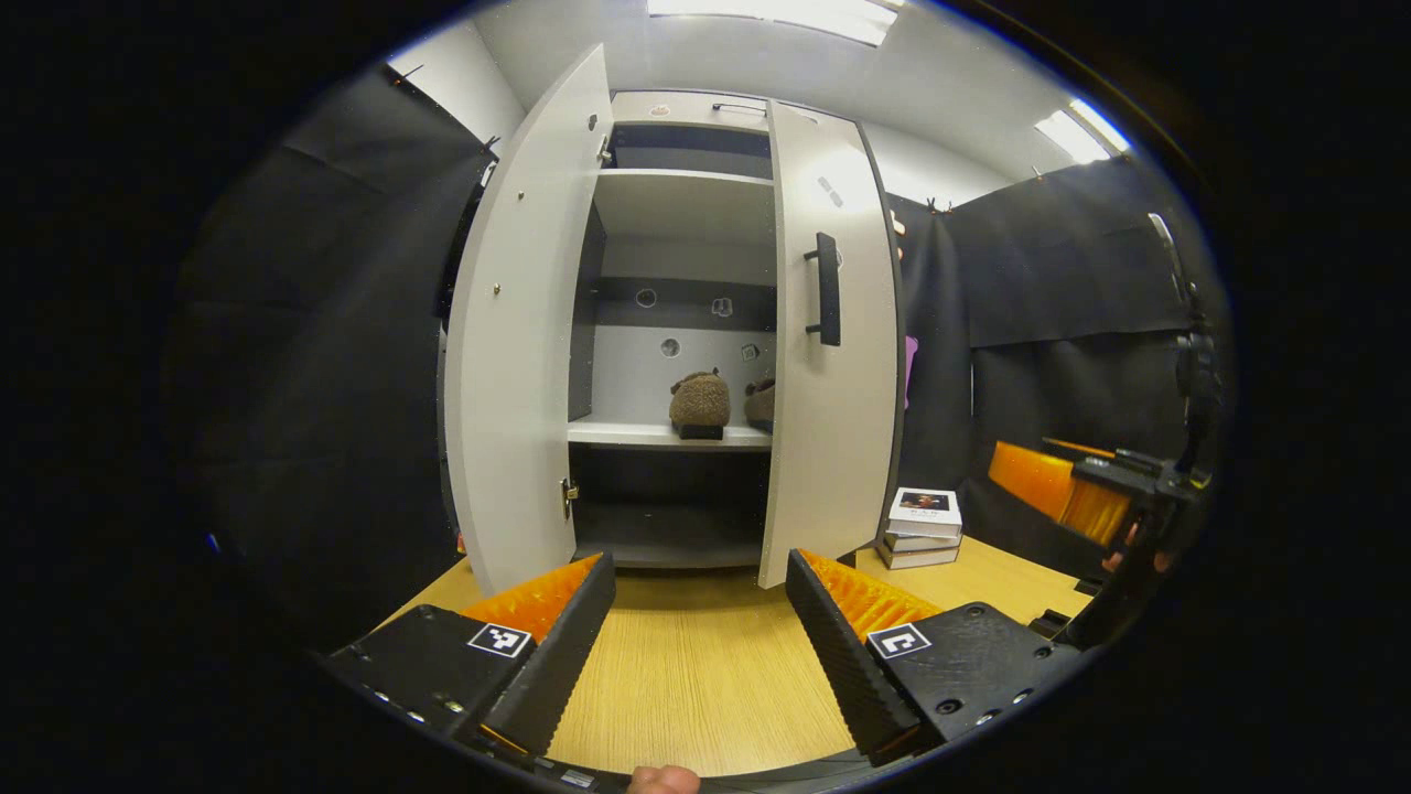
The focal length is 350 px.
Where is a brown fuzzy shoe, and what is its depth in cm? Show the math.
Pixel: (698, 393)
Edge pixels: (670, 404), (729, 404)
Apparent size = 729 - 670 = 59 px
True size ~ 6.9 cm
Depth = focal length * true size / apparent size = 350 * 6.9 / 59 = 40.9 cm
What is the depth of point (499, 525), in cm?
22.2
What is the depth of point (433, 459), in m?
0.747
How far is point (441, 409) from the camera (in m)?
0.786
